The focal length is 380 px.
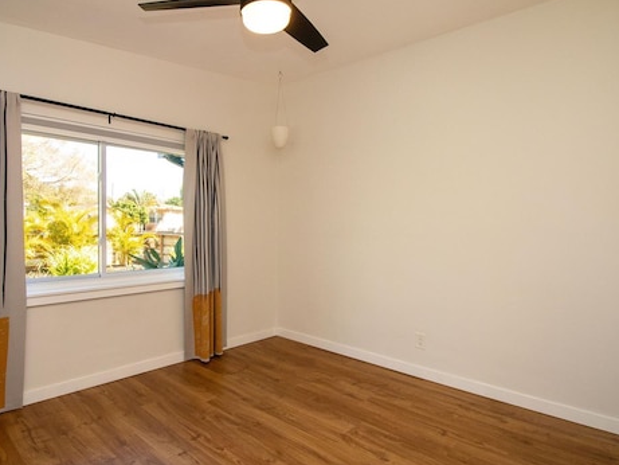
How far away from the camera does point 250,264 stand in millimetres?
3950

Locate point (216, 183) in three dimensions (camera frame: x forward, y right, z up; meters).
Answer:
(3.47, -0.87, 0.45)

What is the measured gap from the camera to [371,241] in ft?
11.4

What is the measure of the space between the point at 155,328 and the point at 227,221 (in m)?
1.22

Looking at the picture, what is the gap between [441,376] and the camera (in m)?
3.10

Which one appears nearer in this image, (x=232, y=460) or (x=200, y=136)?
(x=232, y=460)

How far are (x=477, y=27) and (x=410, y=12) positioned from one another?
1.86 feet

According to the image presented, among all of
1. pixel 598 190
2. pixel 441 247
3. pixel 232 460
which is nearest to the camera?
pixel 232 460

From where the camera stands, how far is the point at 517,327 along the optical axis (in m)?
2.79

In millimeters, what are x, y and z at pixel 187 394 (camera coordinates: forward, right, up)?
(2684, -903, -1189)

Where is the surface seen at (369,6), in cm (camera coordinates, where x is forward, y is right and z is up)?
(256, 37, 146)

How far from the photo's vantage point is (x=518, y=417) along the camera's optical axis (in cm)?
262

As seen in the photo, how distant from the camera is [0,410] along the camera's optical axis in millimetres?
2229

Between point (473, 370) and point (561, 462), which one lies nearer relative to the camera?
point (561, 462)

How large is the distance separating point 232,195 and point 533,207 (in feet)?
8.13

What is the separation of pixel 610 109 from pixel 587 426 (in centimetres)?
193

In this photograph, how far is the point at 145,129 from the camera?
308 cm

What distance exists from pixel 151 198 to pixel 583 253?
3.23m

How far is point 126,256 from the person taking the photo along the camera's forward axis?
123 inches

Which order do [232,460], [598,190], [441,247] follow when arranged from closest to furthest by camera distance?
[232,460] < [598,190] < [441,247]

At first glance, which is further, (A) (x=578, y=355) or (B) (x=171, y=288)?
(B) (x=171, y=288)

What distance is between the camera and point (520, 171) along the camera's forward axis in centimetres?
278

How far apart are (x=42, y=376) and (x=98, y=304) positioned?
611mm
